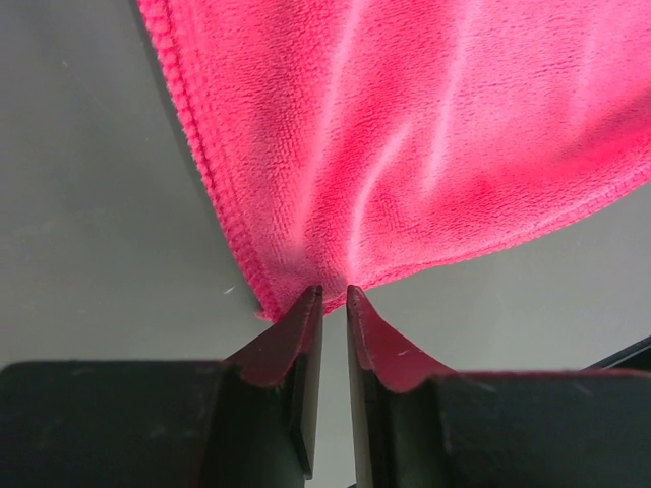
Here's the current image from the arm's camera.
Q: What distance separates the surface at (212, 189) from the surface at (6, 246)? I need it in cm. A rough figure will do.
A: 6 cm.
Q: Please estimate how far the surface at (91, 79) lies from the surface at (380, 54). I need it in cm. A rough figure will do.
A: 8 cm.
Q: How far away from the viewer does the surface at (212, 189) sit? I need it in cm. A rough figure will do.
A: 12 cm.
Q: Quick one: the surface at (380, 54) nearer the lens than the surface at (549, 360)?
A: Yep.
